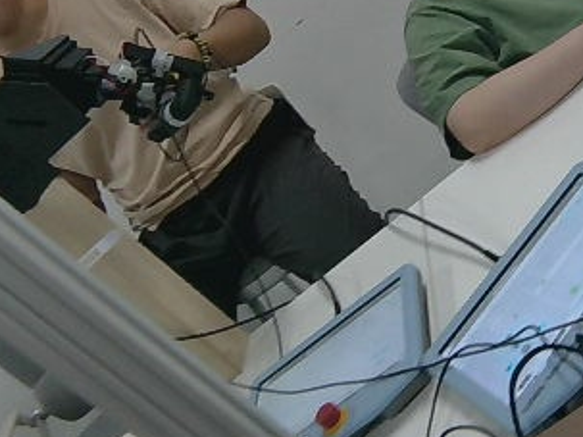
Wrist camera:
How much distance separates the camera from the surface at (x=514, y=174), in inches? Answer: 45.5 inches
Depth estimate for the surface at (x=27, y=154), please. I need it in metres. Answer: 1.251 metres
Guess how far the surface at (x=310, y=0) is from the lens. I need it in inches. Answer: 94.3 inches
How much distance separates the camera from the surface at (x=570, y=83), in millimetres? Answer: 1168 millimetres
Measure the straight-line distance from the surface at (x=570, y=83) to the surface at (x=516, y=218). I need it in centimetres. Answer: 22.9 centimetres
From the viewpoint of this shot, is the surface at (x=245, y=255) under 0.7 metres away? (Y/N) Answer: N
